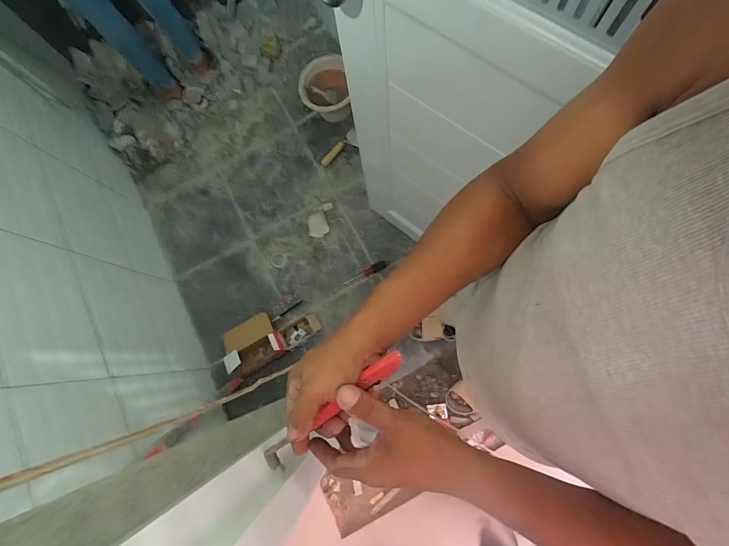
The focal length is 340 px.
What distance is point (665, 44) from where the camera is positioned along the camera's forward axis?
7.51 inches

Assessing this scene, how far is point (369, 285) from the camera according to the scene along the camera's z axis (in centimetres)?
135.0

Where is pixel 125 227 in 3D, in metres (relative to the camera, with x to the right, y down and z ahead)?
(-0.911, -0.175, 1.304)

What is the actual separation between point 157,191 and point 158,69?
1.686 feet

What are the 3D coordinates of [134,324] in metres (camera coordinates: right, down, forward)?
(-0.728, 0.162, 1.083)

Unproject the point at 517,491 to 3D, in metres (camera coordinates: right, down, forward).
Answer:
(0.127, 0.182, 0.285)

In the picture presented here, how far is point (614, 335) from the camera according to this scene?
205 mm

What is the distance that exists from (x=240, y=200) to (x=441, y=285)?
1294mm

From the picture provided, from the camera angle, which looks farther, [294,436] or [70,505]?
[294,436]

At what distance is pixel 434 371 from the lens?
49.39 inches

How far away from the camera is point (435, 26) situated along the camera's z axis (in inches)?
18.66

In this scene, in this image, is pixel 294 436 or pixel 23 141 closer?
pixel 294 436

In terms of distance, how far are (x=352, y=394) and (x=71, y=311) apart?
3.113 ft

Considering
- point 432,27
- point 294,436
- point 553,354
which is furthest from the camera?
point 432,27

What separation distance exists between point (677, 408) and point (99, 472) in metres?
0.95

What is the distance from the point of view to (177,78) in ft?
5.02

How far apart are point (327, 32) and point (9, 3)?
4.010ft

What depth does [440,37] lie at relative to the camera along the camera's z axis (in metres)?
0.49

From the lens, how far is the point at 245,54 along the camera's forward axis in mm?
1606

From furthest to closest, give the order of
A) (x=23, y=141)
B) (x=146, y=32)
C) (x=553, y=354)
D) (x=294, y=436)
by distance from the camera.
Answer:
(x=146, y=32)
(x=23, y=141)
(x=294, y=436)
(x=553, y=354)

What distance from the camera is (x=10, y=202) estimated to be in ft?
2.87

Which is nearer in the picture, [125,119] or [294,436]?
[294,436]

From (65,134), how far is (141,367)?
0.89 meters
